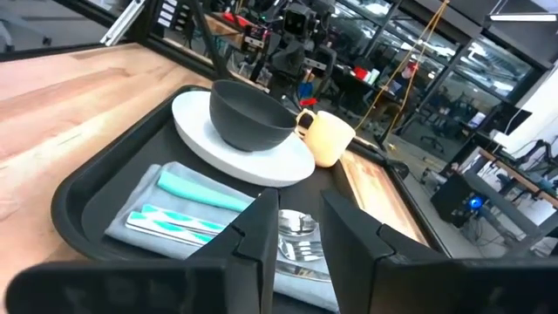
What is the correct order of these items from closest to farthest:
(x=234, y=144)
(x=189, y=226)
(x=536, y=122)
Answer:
(x=189, y=226) → (x=234, y=144) → (x=536, y=122)

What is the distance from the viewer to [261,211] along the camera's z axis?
84mm

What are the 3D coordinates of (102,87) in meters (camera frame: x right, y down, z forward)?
(-0.287, -0.112, 0.458)

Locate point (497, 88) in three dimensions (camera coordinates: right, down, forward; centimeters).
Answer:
(301.2, -92.5, 382.6)

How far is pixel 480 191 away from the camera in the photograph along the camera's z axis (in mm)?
2902

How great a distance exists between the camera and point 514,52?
148.32 inches

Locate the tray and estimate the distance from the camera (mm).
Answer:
(114, 188), 300 mm

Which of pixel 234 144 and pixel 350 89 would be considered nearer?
pixel 234 144

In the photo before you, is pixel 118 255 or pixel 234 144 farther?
pixel 234 144

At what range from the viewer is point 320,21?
1.820 ft

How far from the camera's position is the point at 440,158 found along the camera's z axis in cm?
414.0

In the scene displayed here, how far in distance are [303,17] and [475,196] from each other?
3228 millimetres

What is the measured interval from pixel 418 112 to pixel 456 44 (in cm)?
100.1

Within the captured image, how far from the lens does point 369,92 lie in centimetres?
380.8

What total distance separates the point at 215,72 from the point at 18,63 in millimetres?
413

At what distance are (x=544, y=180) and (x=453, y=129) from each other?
159.1 centimetres

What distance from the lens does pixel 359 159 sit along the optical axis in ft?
2.510

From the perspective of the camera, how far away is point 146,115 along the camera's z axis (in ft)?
1.354
